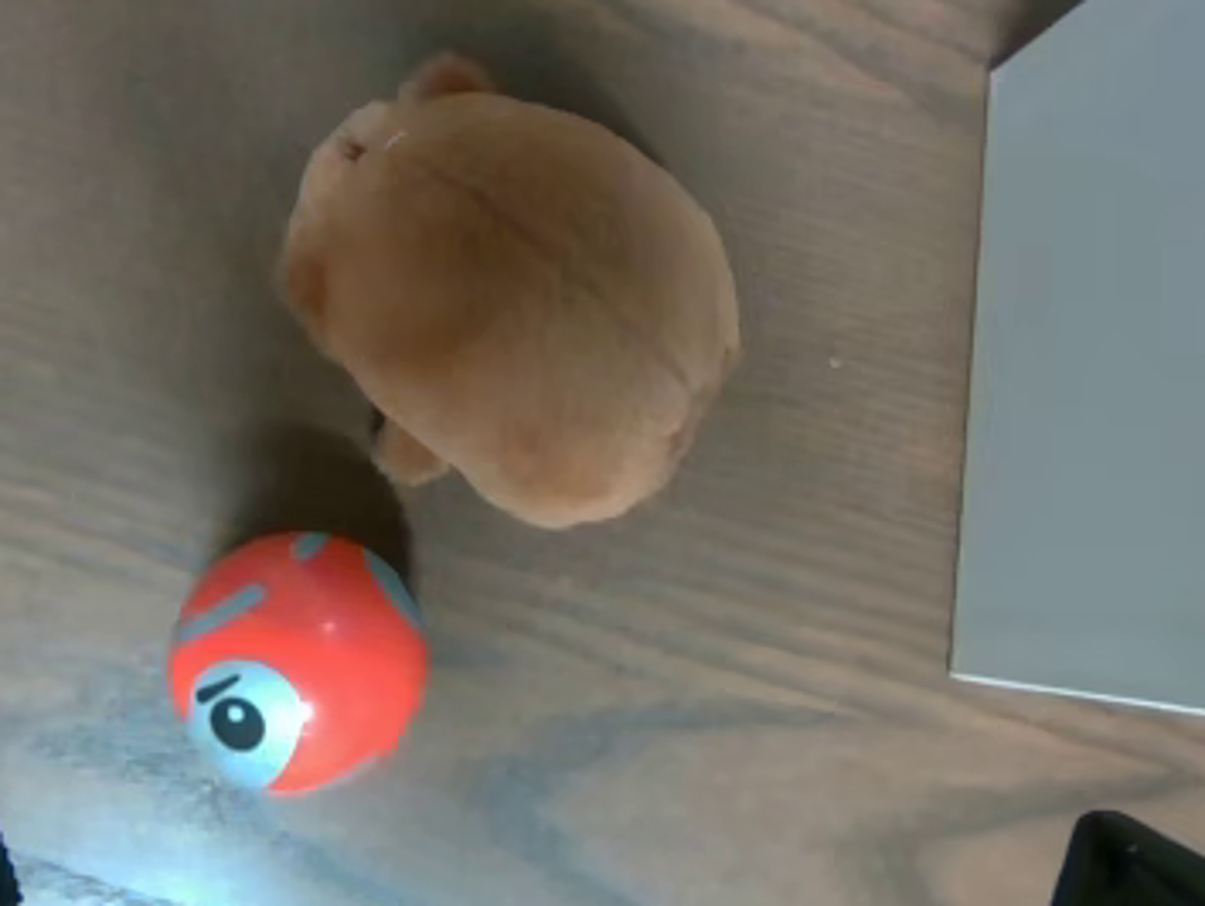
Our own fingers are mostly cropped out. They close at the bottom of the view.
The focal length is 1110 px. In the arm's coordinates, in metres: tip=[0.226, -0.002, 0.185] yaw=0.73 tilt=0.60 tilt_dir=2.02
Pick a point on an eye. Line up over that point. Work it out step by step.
Eye: pixel (246, 713)
Where the gripper would land: (379, 715)
Error right in the picture ≈ -0.028 m
Error up in the picture ≈ 0.001 m
Picture right, in the arm's axes = (cos(yaw), sin(yaw)) = (cos(0.73), sin(0.73)) = (0.745, 0.667)
Picture up, in the arm's axes = (-sin(yaw), cos(yaw)) = (-0.667, 0.745)
Move = error right × picture right + error up × picture up = -0.028 × (0.745, 0.667) + 0.001 × (-0.667, 0.745) = (-0.022, -0.018) m
Target = tip + move = (0.226, -0.002) + (-0.022, -0.018) = (0.204, -0.020) m
Length of the move = √((-0.022)² + (-0.018)²) = 0.028 m
Lined up to begin with (within 0.02 m)? 0.028 ≥ 0.02, so no
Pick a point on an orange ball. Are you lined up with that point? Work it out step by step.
Orange ball: pixel (297, 631)
Where the gripper would land: (379, 715)
Error right in the picture ≈ -0.017 m
Error up in the picture ≈ 0.018 m
Picture right, in the arm's axes = (cos(yaw), sin(yaw)) = (cos(0.73), sin(0.73)) = (0.745, 0.667)
Picture up, in the arm's axes = (-sin(yaw), cos(yaw)) = (-0.667, 0.745)
Move = error right × picture right + error up × picture up = -0.017 × (0.745, 0.667) + 0.018 × (-0.667, 0.745) = (-0.025, 0.002) m
Target = tip + move = (0.226, -0.002) + (-0.025, 0.002) = (0.201, 0.000) m
Length of the move = √((-0.025)² + 0.002²) = 0.025 m
Lined up (within 0.02 m)? 0.025 ≥ 0.02, so no
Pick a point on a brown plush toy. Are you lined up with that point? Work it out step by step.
Brown plush toy: pixel (502, 267)
Where the gripper would land: (379, 715)
Error right in the picture ≈ 0.022 m
Error up in the picture ≈ 0.092 m
Picture right, in the arm's axes = (cos(yaw), sin(yaw)) = (cos(0.73), sin(0.73)) = (0.745, 0.667)
Picture up, in the arm's axes = (-sin(yaw), cos(yaw)) = (-0.667, 0.745)
Move = error right × picture right + error up × picture up = 0.022 × (0.745, 0.667) + 0.092 × (-0.667, 0.745) = (-0.045, 0.083) m
Target = tip + move = (0.226, -0.002) + (-0.045, 0.083) = (0.181, 0.081) m
Length of the move = √((-0.045)² + 0.083²) = 0.094 m
Lined up (within 0.02 m)? 0.094 ≥ 0.02, so no
